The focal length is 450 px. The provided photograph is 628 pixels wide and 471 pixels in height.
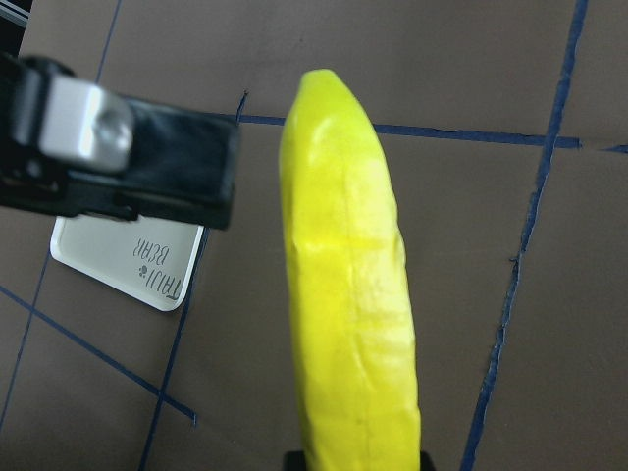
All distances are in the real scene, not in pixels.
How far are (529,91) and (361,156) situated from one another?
0.367m

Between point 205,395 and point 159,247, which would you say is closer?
point 205,395

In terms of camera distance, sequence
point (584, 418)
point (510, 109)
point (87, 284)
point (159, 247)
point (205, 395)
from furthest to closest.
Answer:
1. point (87, 284)
2. point (159, 247)
3. point (205, 395)
4. point (510, 109)
5. point (584, 418)

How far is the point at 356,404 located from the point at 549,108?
39.0cm

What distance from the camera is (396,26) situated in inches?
20.39

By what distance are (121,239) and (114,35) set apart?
0.412 metres

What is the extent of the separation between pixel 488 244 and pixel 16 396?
87.5 cm

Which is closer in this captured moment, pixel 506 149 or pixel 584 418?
pixel 584 418

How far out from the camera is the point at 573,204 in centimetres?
39.0

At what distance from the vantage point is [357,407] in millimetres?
121

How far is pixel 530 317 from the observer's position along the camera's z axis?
0.394 m

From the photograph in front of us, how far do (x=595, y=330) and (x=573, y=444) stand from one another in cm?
9.3

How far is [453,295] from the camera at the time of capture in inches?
17.05

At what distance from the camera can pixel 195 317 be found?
615 mm

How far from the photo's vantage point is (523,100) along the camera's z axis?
1.404 feet

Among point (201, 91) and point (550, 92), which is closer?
point (550, 92)

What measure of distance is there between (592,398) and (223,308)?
1.355 feet

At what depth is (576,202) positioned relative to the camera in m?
0.390

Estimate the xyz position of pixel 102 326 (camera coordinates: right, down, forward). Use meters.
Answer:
(-0.340, 0.148, 0.726)

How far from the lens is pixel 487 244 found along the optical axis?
1.391 feet

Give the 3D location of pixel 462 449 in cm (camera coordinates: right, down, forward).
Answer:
(13.2, 19.4, 40.6)

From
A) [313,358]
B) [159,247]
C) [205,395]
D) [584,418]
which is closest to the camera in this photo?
[313,358]

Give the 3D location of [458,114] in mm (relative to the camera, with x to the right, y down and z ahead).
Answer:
(146, -121, 460)
